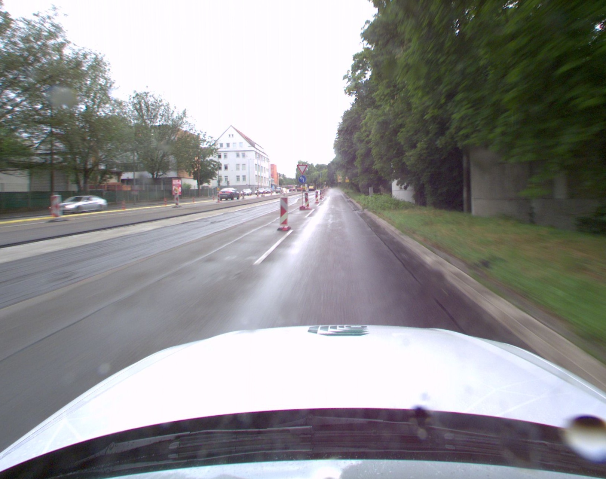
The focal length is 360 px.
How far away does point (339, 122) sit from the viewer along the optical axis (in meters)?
52.0

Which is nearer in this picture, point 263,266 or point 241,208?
point 263,266

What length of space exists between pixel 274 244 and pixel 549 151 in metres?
7.00

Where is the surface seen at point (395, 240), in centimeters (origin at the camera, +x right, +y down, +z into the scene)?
(270, -1, 1039)

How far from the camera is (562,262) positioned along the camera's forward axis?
587cm

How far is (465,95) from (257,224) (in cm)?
983

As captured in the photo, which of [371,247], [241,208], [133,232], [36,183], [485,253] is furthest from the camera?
[36,183]

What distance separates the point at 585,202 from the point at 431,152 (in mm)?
6175

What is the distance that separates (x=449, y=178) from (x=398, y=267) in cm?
1516

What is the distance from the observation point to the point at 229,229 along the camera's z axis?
14081mm

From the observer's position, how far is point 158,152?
5059 centimetres

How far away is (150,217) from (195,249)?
10.9 metres

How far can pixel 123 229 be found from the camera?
1511cm

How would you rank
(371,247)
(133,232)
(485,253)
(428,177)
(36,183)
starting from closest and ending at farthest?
(485,253) < (371,247) < (133,232) < (428,177) < (36,183)

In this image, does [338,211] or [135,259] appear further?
[338,211]

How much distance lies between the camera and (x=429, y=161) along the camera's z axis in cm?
1974

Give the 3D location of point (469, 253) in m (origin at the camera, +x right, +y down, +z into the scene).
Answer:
(3.10, 0.24, 6.59)

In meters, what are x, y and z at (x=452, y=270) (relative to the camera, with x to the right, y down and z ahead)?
(2.52, 0.50, 6.02)

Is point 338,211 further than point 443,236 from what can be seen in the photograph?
Yes

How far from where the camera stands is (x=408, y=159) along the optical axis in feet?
63.5

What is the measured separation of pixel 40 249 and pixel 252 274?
715 centimetres

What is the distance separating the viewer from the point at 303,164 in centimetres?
2641

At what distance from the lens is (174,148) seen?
5184 cm
